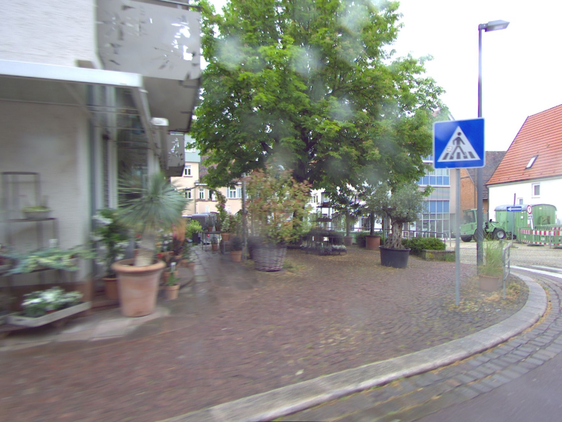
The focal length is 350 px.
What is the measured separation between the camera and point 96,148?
5.59 metres

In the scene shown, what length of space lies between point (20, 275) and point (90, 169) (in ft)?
6.25

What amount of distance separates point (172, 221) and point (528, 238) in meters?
24.6

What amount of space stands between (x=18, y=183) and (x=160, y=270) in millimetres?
2154

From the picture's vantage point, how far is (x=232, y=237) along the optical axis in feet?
29.8

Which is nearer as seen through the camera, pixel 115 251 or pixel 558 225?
pixel 115 251

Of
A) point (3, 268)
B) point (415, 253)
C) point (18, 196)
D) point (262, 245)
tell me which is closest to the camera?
point (3, 268)

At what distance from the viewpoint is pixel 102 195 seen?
6.64m

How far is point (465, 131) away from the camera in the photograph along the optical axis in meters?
5.38

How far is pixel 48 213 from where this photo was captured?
4.39 metres

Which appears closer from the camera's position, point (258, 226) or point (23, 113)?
point (23, 113)

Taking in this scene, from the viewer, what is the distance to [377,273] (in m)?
8.01

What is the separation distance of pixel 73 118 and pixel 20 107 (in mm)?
561

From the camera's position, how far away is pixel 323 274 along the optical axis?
753 centimetres

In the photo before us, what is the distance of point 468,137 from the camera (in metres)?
5.36

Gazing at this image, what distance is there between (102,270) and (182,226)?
85.0 inches

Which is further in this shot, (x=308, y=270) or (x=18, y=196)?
(x=308, y=270)

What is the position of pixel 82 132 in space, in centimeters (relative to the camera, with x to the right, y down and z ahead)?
(-272, -104, 484)

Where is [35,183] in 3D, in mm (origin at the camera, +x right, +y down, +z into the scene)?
(-3022, -331, 4358)

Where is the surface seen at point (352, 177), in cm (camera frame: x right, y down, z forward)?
(243, -108, 1166)

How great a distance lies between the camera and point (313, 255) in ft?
37.7

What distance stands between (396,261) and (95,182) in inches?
317

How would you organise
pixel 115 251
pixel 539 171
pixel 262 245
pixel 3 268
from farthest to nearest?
1. pixel 539 171
2. pixel 262 245
3. pixel 115 251
4. pixel 3 268
